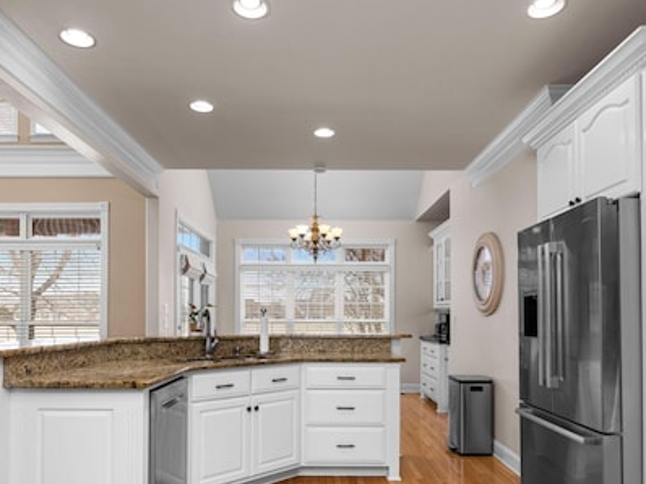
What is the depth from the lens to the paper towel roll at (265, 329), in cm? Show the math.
Edge pixels: (264, 307), (264, 356)
Real size across the view ≈ 37.1 cm
Apparent size = 356 - 307 = 49 px
Focal length ≈ 550 px
Distance from the camera = focal length * real size / apparent size = 550 * 37.1 / 49 = 416.4 cm
